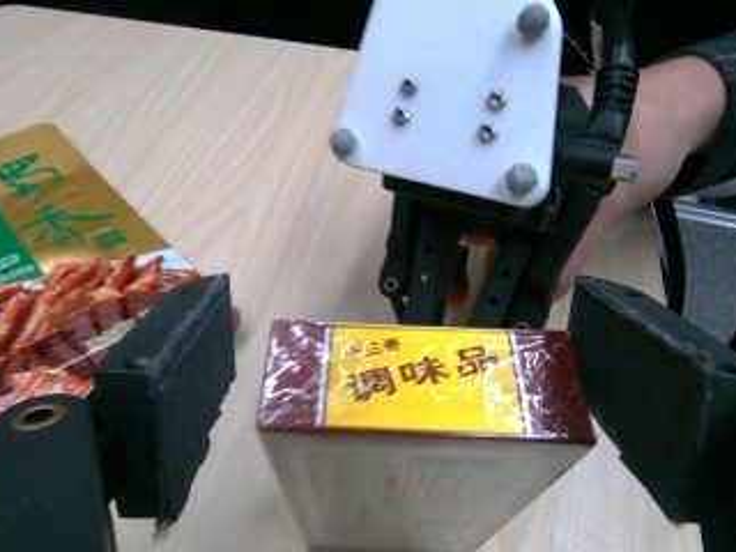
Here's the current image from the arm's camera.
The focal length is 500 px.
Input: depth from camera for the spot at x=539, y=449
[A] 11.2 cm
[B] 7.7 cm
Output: B
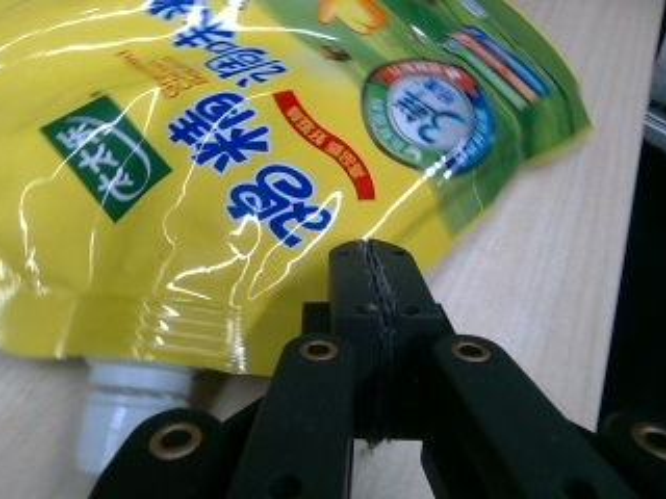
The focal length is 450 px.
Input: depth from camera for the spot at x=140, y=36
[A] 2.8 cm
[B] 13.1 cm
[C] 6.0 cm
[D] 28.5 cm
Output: B
